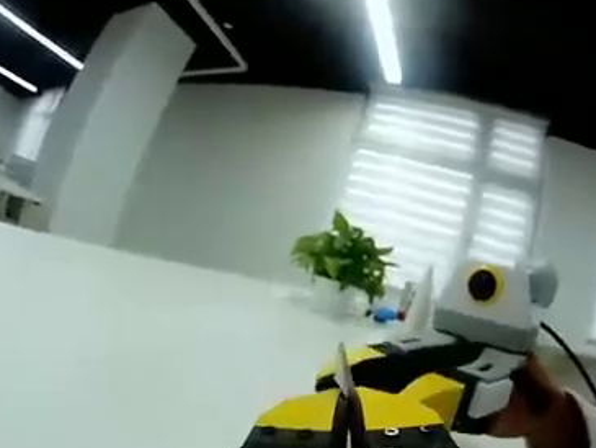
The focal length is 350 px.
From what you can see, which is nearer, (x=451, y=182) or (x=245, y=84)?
(x=451, y=182)

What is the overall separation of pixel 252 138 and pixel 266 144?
0.585ft

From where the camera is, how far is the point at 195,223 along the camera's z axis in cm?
308.1

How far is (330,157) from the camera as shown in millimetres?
2837

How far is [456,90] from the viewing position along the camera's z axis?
2.619 m

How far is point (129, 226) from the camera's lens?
335.0cm

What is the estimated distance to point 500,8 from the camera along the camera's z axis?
164.1cm

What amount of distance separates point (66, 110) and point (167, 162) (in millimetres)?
1268

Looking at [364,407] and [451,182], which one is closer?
[364,407]

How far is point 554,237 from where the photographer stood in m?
2.056

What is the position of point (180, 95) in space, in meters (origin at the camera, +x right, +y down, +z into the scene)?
(-1.361, -1.437, 3.582)

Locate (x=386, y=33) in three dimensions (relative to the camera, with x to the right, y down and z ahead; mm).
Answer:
(539, -1251, 1966)

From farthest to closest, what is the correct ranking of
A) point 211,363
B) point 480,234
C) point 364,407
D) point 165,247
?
1. point 165,247
2. point 480,234
3. point 211,363
4. point 364,407

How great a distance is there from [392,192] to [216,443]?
2572 millimetres

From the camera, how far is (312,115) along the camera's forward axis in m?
2.984

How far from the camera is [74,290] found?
1.420 feet

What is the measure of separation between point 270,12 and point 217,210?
1.750 metres

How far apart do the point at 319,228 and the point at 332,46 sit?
5.002 ft

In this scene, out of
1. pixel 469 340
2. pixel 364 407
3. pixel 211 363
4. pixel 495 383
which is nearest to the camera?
pixel 364 407

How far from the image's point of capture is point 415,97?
2.729 m

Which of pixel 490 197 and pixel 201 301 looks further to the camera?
pixel 490 197

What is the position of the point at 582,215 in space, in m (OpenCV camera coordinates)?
(2.155, -0.085, 1.994)

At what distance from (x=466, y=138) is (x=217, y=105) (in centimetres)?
239.3
